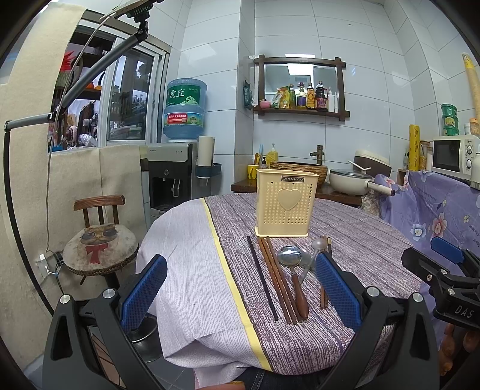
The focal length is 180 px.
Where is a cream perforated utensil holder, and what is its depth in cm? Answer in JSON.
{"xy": [285, 194], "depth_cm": 40.1}
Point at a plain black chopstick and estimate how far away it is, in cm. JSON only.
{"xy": [254, 253], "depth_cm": 35.2}
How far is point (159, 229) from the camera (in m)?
0.434
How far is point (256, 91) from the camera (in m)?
1.343
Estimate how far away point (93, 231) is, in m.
0.578
